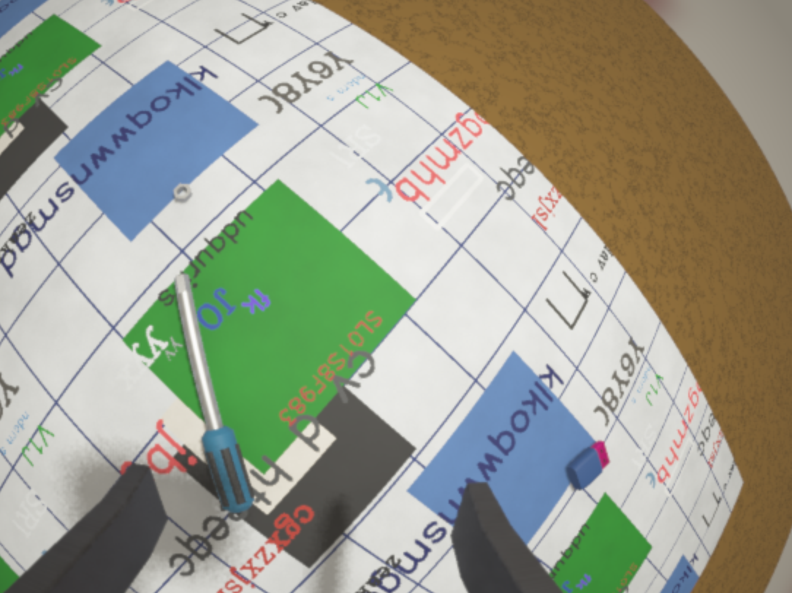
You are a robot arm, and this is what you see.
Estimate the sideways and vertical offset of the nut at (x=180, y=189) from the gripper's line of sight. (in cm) 8.7 centimetres left and 8.6 centimetres up.
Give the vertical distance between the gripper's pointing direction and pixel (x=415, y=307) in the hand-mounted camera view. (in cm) 1.5 centimetres up.
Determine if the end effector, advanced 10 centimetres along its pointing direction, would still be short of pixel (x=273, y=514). No.
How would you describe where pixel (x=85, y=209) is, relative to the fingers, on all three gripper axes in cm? 15.0 centimetres left, 8.1 centimetres up and 13.4 centimetres forward.
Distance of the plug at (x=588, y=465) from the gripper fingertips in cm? About 21.3 centimetres.
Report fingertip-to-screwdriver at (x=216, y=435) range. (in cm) About 9.3 centimetres.
